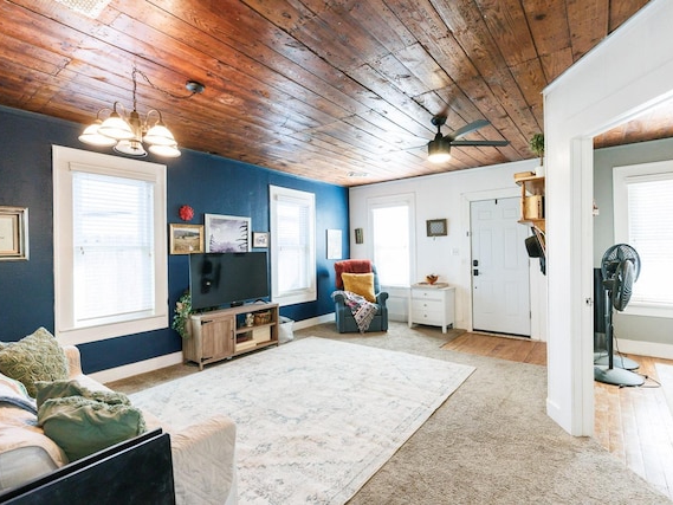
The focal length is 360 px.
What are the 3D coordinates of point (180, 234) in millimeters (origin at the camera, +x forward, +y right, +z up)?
(4186, -1810, 207)

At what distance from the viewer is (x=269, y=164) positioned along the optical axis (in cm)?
500

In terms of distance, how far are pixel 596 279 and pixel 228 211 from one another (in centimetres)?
442

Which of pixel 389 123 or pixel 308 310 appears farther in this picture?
pixel 308 310

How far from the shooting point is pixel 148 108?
294 cm

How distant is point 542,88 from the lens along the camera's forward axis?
262 centimetres

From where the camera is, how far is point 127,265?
3796 mm

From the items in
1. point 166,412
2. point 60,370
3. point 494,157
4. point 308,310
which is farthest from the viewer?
point 308,310

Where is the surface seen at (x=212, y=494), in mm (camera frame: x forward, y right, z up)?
(1406, -484, -947)

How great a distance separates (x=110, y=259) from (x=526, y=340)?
521cm

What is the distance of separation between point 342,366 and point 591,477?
2358 millimetres

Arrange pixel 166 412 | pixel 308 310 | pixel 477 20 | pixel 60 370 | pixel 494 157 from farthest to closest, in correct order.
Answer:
pixel 308 310 > pixel 494 157 > pixel 166 412 > pixel 60 370 > pixel 477 20

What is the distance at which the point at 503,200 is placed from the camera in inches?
202

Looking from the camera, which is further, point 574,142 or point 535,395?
point 535,395

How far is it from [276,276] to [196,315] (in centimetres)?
157

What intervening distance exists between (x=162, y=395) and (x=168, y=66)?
2.65 m

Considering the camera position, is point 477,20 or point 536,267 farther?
point 536,267

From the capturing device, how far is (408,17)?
180 cm

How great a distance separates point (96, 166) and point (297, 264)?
3.05 meters

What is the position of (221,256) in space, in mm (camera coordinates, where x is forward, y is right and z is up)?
(4332, -1380, -42)

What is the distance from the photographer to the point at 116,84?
8.24 ft

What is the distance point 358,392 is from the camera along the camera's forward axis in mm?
3180

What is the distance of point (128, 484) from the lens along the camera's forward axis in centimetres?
111
